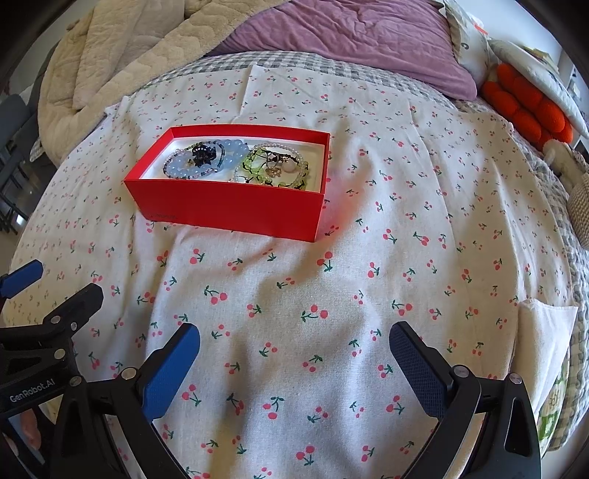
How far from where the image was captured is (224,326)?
16.1cm

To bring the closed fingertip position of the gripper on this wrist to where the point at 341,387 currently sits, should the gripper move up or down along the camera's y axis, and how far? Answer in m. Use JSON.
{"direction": "down", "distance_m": 0.048}

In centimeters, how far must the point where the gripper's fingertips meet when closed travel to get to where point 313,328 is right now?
3.3

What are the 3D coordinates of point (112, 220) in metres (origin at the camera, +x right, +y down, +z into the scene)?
(-0.210, -0.045, 0.194)

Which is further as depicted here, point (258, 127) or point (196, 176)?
point (258, 127)

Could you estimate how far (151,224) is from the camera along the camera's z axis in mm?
197

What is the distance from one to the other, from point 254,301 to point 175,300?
2.64 inches

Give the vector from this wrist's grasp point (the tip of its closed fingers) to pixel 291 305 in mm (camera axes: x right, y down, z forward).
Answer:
(-4, -2, 36)

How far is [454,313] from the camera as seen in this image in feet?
0.540

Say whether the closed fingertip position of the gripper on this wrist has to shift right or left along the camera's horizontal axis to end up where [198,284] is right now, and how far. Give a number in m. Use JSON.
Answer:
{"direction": "left", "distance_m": 0.080}

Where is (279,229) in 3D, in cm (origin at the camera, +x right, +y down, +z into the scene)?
(-1.3, -2.4, 18.7)

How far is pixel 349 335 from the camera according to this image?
151 mm

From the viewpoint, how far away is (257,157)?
7.51 inches

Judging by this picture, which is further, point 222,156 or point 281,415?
point 222,156

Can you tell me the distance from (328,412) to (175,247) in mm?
181

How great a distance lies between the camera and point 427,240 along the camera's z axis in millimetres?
200

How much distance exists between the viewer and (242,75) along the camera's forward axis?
297mm

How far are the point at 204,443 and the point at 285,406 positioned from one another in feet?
0.232

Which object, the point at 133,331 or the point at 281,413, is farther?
the point at 133,331

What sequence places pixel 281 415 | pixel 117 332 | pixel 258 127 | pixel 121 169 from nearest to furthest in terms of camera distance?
1. pixel 281 415
2. pixel 117 332
3. pixel 258 127
4. pixel 121 169

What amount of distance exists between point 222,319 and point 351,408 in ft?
0.378

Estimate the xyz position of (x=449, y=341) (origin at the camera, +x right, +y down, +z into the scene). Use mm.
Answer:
(131, 70, 152)

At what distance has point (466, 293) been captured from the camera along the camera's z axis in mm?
174

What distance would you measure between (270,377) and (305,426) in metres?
0.043

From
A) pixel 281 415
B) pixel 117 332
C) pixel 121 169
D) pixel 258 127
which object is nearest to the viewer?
pixel 281 415

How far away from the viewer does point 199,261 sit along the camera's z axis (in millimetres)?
181

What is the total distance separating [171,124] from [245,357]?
342mm
